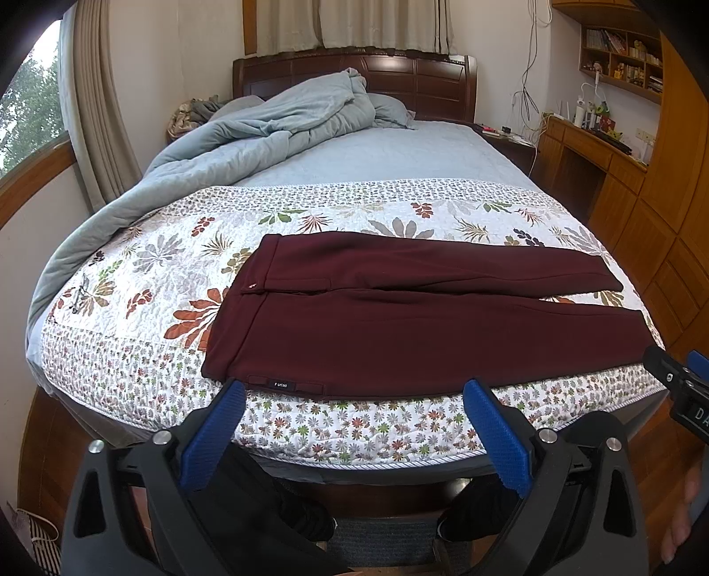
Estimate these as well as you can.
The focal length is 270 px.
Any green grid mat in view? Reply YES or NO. NO.
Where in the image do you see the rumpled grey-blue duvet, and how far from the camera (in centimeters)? [266, 129], 97 cm
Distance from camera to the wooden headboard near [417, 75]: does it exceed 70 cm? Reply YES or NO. YES.
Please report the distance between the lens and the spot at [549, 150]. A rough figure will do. ~156 cm.
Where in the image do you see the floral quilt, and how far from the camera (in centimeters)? [146, 284], 47 cm
